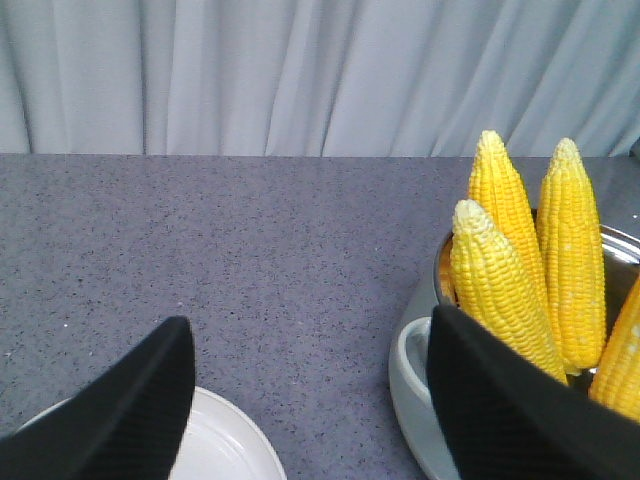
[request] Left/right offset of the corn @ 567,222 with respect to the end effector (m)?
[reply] 0.203 metres to the right
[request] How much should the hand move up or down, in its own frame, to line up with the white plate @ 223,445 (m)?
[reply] 0.202 metres down
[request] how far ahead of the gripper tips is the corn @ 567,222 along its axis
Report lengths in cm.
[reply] 25.5 centimetres
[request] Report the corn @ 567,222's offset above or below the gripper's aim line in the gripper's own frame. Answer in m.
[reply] 0.073 metres down
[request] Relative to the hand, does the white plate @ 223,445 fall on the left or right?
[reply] left
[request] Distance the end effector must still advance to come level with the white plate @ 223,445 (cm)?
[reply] 16.5 centimetres
